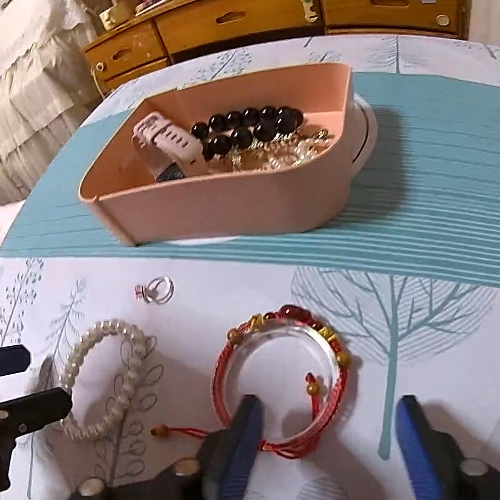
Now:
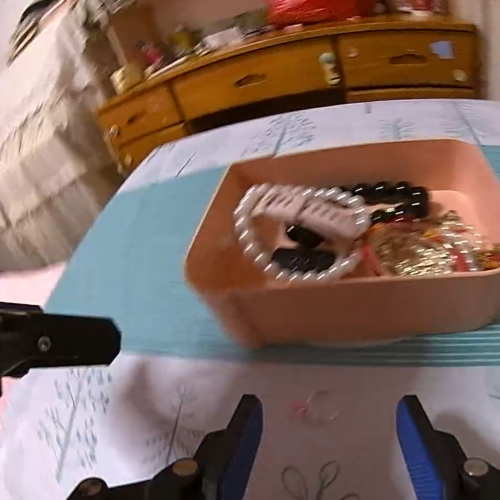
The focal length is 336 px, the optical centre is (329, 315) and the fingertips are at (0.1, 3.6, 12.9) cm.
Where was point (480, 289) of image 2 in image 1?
[280, 186]
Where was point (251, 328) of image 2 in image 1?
[121, 229]
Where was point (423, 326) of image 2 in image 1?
[247, 225]
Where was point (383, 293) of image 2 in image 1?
[208, 192]
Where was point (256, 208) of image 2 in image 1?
[137, 131]
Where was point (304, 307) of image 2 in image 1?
[154, 208]
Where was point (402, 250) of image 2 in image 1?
[257, 162]
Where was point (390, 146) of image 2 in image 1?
[279, 72]
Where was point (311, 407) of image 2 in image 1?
[146, 291]
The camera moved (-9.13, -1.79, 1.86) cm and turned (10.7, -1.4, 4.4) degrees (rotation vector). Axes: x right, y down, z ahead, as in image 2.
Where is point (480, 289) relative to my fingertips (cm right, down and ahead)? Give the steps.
Same point in image 1: (280, 186)
Lens distortion: too large to triangulate
Estimated depth ≈ 14.0 cm
Right of the camera ≈ 6.8 cm
Down from the camera ≈ -1.2 cm
Offset = (right, down, depth) - fingertips = (6.8, -1.2, 14.0) - (0.1, 3.6, 12.9) = (6.7, -4.8, 1.1) cm
Between the fingers? no
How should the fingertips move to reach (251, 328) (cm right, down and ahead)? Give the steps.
Same point in image 1: (121, 229)
Lens distortion: too large to triangulate
Estimated depth ≈ 17.1 cm
Right of the camera = (x - centre x) × depth / focal length = (251 - 329) × 17.1 / 336 = -4.0 cm
Down from the camera = (y - centre y) × depth / focal length = (328 - 315) × 17.1 / 336 = 0.7 cm
Offset = (right, down, depth) - fingertips = (-4.0, 0.7, 17.1) - (0.1, 3.6, 12.9) = (-4.1, -2.9, 4.2) cm
Between the fingers? no
